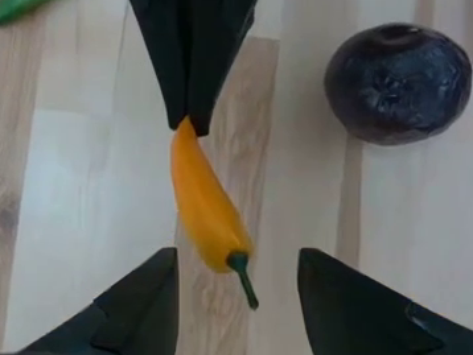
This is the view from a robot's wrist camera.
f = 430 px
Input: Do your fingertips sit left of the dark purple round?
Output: Yes
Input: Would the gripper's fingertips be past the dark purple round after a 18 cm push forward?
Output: Yes
